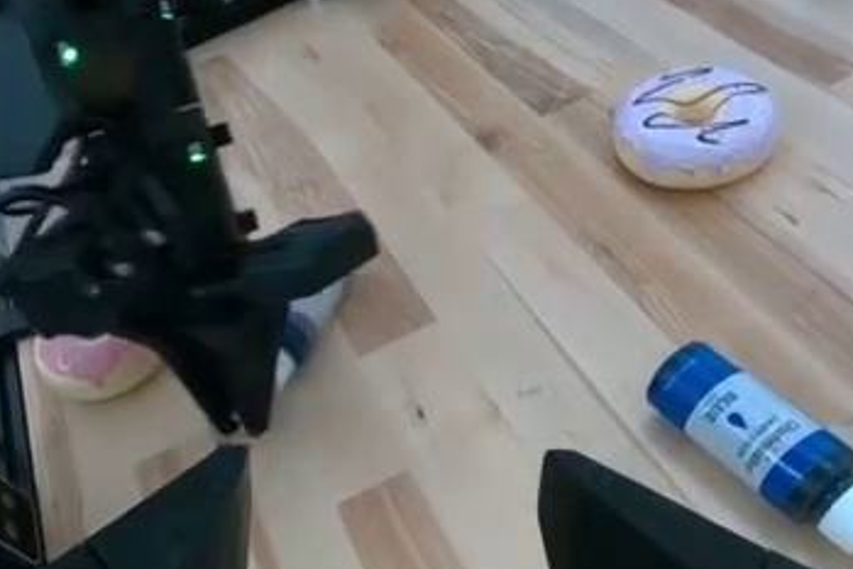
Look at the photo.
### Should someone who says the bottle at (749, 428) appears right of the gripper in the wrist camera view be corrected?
No

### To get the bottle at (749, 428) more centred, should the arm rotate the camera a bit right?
Yes

